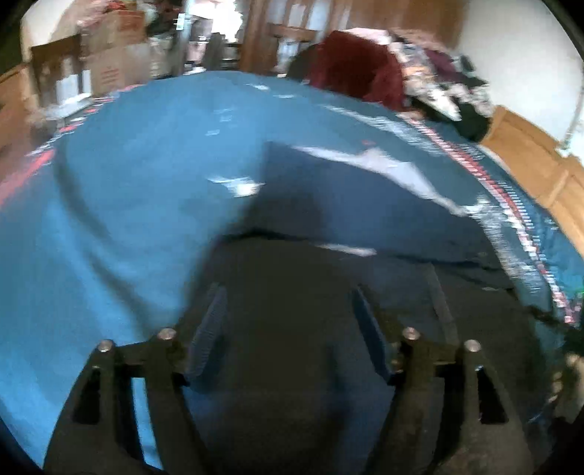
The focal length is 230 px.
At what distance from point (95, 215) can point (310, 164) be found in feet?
0.998

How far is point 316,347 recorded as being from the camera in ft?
0.507

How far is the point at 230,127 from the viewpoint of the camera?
0.366 meters

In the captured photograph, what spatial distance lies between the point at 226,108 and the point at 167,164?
0.853 feet

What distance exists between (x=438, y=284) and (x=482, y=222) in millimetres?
338

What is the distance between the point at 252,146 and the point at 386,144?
1.365 ft

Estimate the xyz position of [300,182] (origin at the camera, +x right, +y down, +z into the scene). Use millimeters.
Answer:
(11, -73, 300)

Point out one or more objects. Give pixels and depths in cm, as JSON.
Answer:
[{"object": "dark garment", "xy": [328, 205], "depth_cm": 28.1}, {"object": "blue patterned bedspread", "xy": [116, 205], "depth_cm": 18.6}]

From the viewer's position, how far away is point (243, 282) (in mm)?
178

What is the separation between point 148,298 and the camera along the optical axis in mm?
142

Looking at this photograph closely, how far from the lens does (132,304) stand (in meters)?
0.134

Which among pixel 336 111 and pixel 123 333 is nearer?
pixel 123 333

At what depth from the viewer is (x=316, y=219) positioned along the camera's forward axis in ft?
0.841

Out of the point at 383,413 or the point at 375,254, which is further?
the point at 375,254

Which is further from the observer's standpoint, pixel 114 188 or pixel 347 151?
pixel 347 151

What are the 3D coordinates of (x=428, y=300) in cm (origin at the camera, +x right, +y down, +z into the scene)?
(15.5, 7.2, 22.1)

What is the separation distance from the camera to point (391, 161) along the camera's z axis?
45.9cm

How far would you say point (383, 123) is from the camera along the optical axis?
763mm
